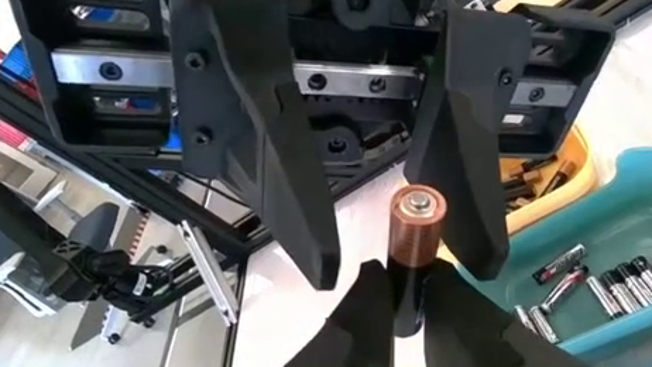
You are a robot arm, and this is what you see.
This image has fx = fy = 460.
**How much distance separates the camera from the copper-toned cap @ (415, 232)?**
It's 89 mm away.

**Depth comparison between the teal tray @ (617, 292) and point (134, 347): which is farther?**
Point (134, 347) is farther.

**Say which is more distant from the camera: point (620, 227) or point (67, 199).**
It would be point (67, 199).

**please estimate depth for point (558, 52)**
Around 162 mm.

**how far away is point (538, 284) from the camera in this shot**
I'd estimate 334 mm.

**is point (107, 333) closer than 7000 mm to the camera**
Yes.

**What's the depth of point (69, 213) in this frame?**
That's 3436 mm.

